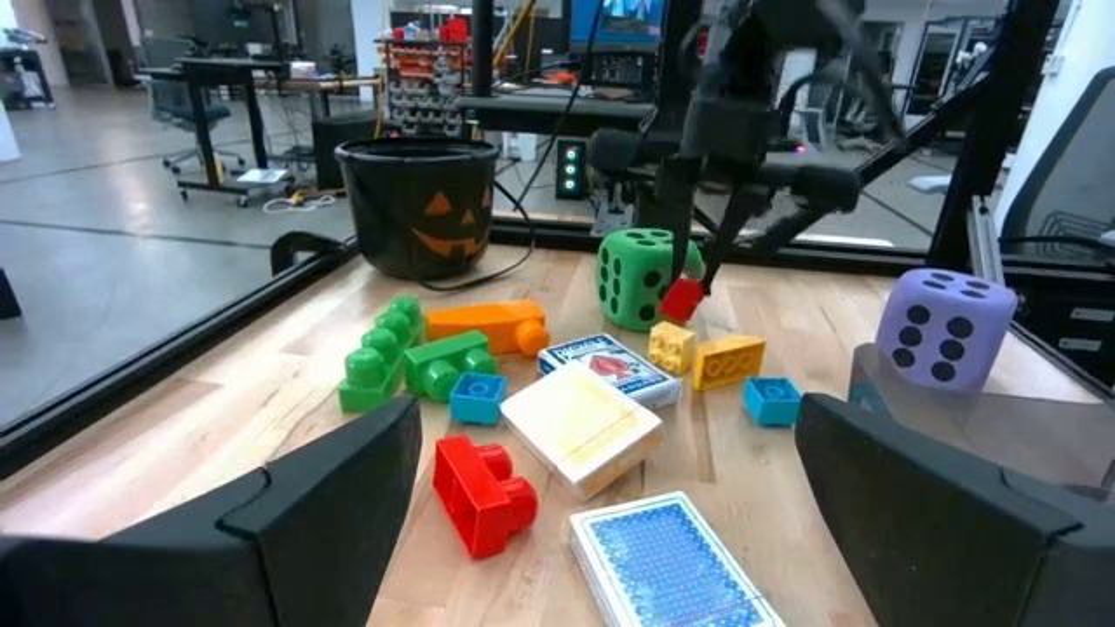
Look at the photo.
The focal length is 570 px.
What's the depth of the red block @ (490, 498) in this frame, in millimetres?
about 285 millimetres
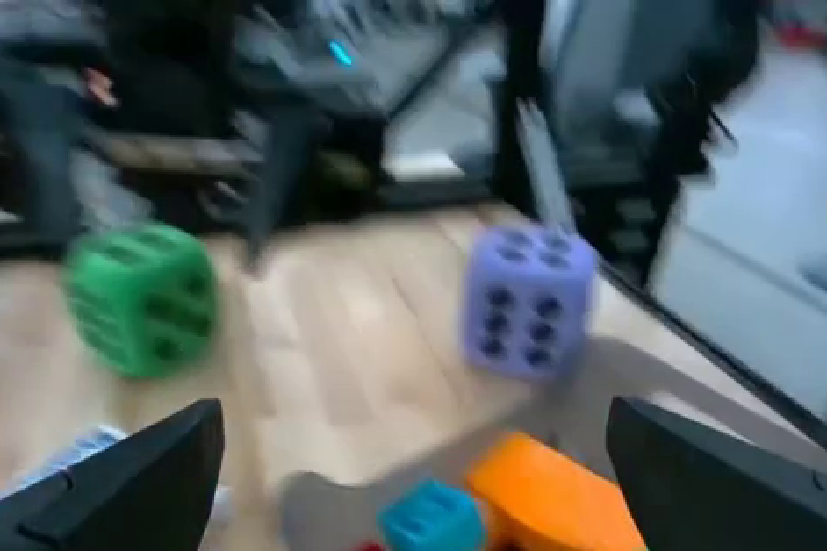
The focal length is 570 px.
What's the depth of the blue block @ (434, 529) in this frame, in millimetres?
about 229 millimetres
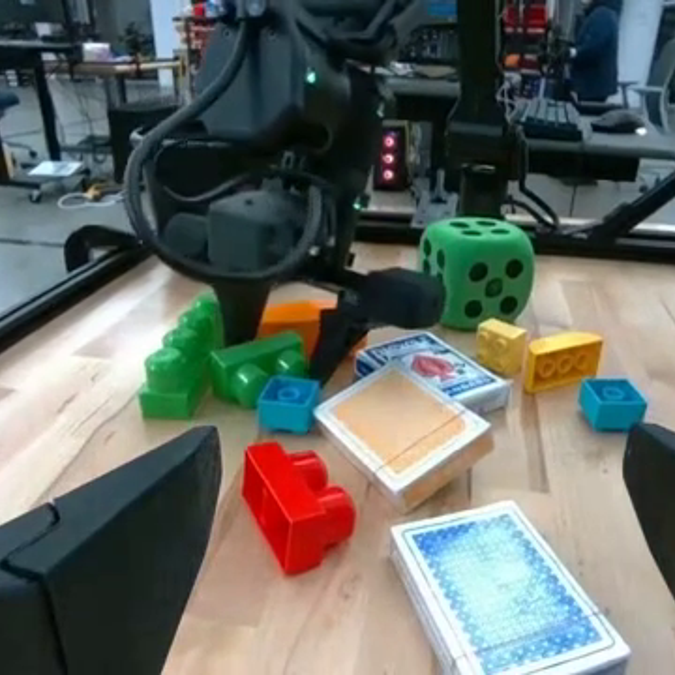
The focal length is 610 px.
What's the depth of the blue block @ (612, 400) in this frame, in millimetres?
about 391 millimetres
